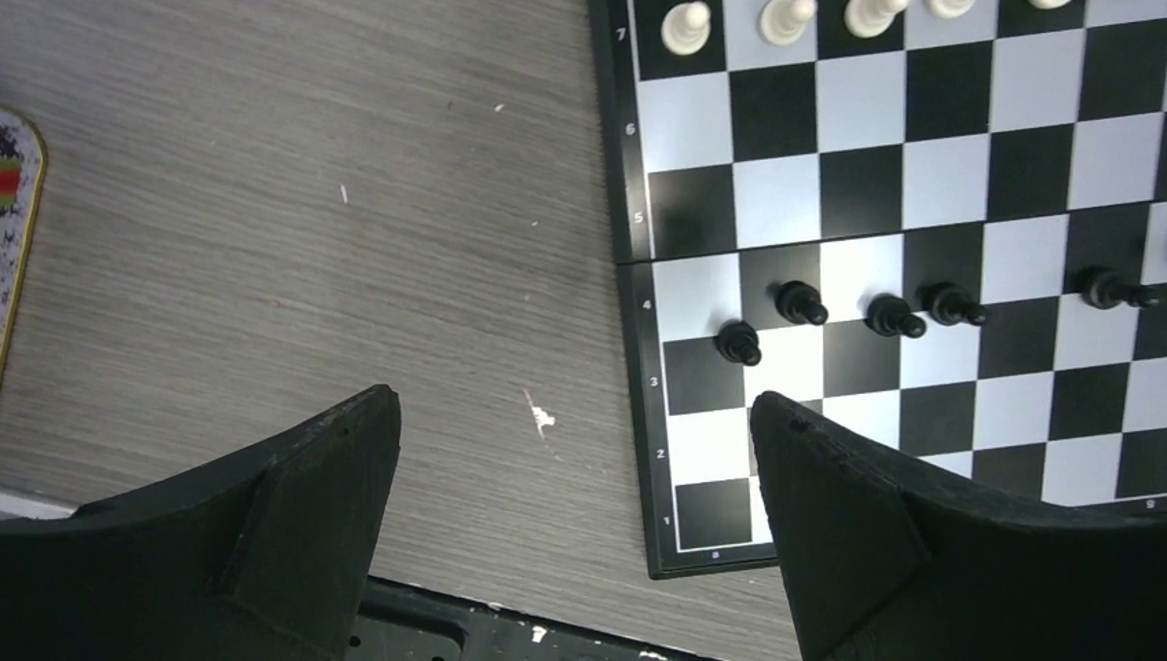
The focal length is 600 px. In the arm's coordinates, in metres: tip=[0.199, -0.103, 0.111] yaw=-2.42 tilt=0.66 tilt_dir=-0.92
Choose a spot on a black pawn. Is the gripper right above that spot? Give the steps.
Black pawn: pixel (796, 302)
Where the gripper would land: (563, 324)
Error right in the image: about 0.086 m
Error up in the image: about 0.013 m
Image right, in the arm's axes = (cos(yaw), sin(yaw)) = (cos(-2.42), sin(-2.42)) = (-0.751, -0.661)
Image up, in the arm's axes = (-sin(yaw), cos(yaw)) = (0.661, -0.751)
Move = error right * image right + error up * image up = 0.086 * (-0.751, -0.661) + 0.013 * (0.661, -0.751) = (-0.056, -0.067) m
Goal = tip + move = (0.199, -0.103) + (-0.056, -0.067) = (0.143, -0.170) m
Length of the move = sqrt((-0.056)^2 + (-0.067)^2) = 0.087 m
Lined up (within 0.02 m)? 0.087 >= 0.02, so no
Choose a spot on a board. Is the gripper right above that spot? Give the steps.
Board: pixel (910, 159)
Where the gripper would land: (563, 324)
Error right in the image: about 0.128 m
Error up in the image: about 0.066 m
Image right, in the arm's axes = (cos(yaw), sin(yaw)) = (cos(-2.42), sin(-2.42)) = (-0.751, -0.661)
Image up, in the arm's axes = (-sin(yaw), cos(yaw)) = (0.661, -0.751)
Move = error right * image right + error up * image up = 0.128 * (-0.751, -0.661) + 0.066 * (0.661, -0.751) = (-0.053, -0.134) m
Goal = tip + move = (0.199, -0.103) + (-0.053, -0.134) = (0.146, -0.237) m
Length of the move = sqrt((-0.053)^2 + (-0.134)^2) = 0.144 m
Lined up (within 0.02 m)? 0.144 >= 0.02, so no
